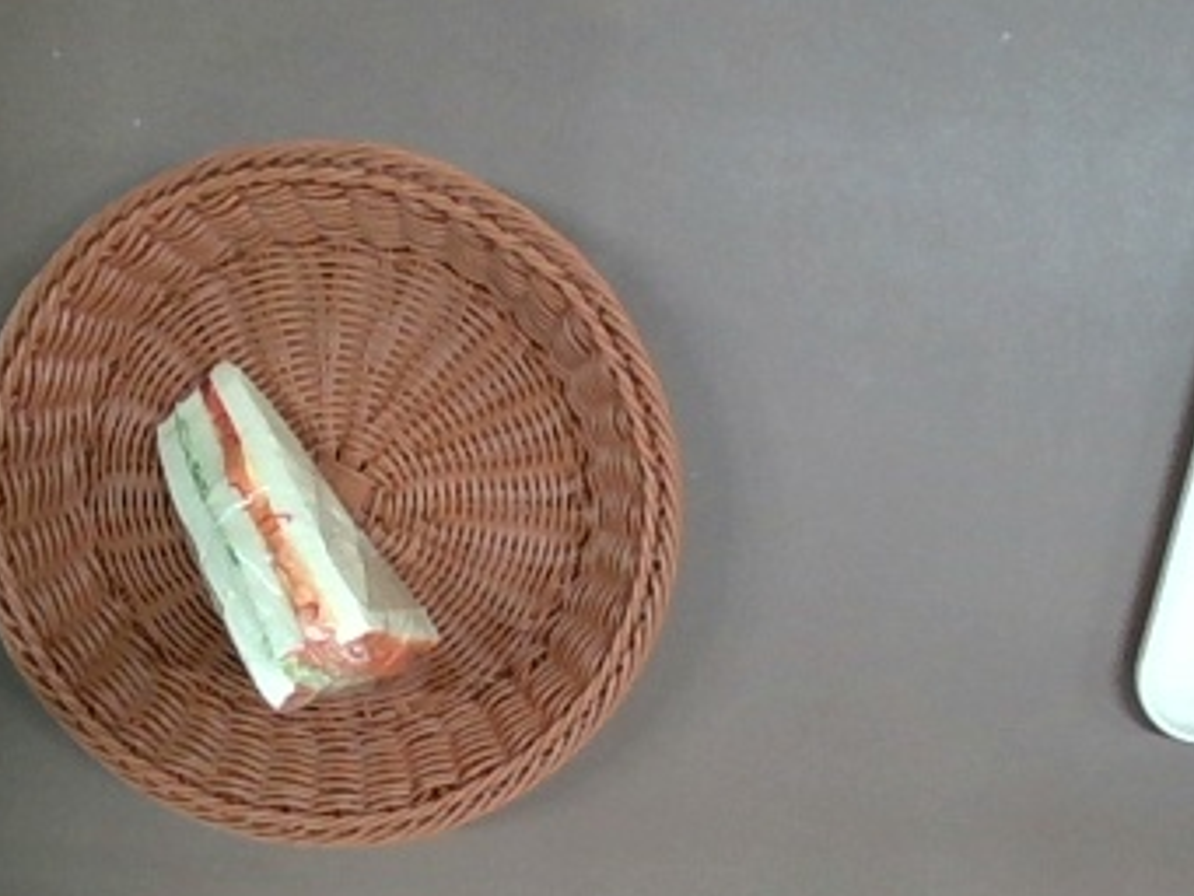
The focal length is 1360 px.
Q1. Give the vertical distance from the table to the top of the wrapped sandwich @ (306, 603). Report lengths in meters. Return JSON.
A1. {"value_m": 0.119}

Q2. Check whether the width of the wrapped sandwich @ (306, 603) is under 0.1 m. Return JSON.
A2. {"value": true}

